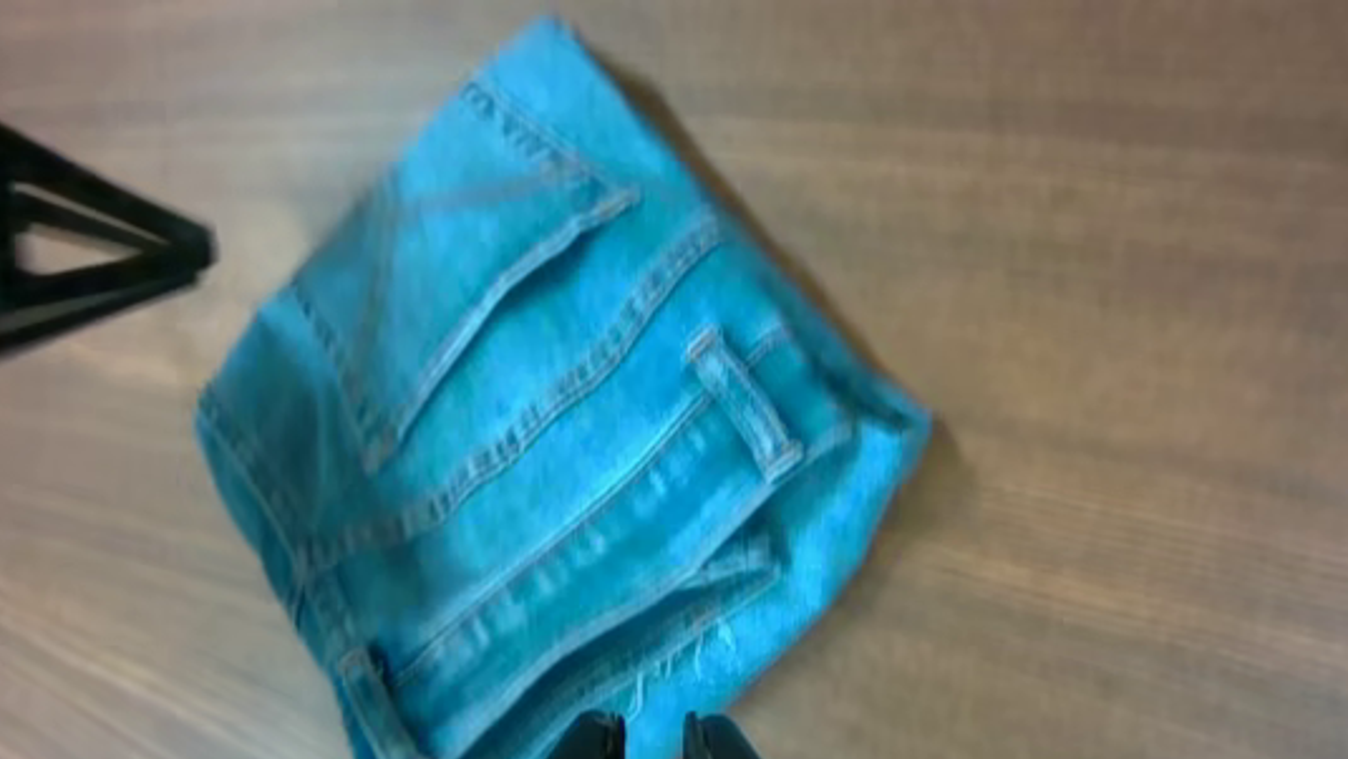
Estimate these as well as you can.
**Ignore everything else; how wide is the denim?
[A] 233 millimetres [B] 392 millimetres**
A

